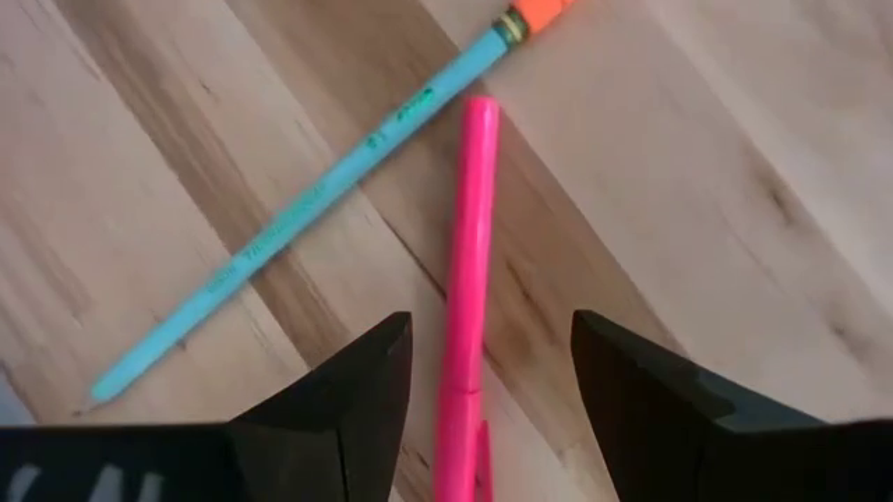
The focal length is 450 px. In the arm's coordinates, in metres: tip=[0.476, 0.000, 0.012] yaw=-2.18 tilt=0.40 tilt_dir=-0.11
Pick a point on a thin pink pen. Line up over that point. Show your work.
Thin pink pen: at (463, 437)
Spot straight below the gripper: (502, 320)
Offset right in the image ≈ -0.009 m
Offset up in the image ≈ -0.028 m
Image right, in the arm's axes = (cos(yaw), sin(yaw)) = (cos(-2.18), sin(-2.18)) = (-0.572, -0.820)
Image up, in the arm's axes = (-sin(yaw), cos(yaw)) = (0.820, -0.572)
Move = offset right × image right + offset up × image up = -0.009 × (-0.572, -0.820) + (-0.028) × (0.820, -0.572) = (-0.018, 0.023) m
Target = tip + move = (0.476, 0.000) + (-0.018, 0.023) = (0.458, 0.023) m
Distance to move = √((-0.018)² + 0.023²) = 0.029 m
Already lined up (within 0.02 m)? 0.029 ≥ 0.02, so no
